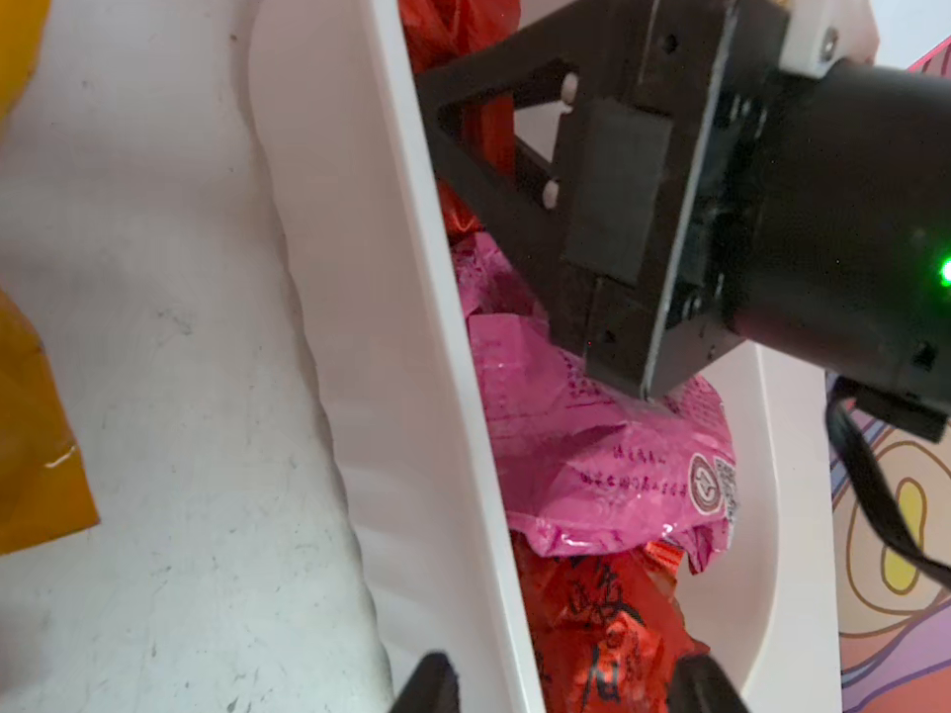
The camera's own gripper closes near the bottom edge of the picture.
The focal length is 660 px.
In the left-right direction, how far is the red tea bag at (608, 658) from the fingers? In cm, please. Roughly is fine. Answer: right 1 centimeter
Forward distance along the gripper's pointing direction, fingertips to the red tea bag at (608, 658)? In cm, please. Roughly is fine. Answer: roughly 4 centimeters
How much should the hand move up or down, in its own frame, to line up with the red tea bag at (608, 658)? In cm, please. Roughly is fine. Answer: down 5 centimeters
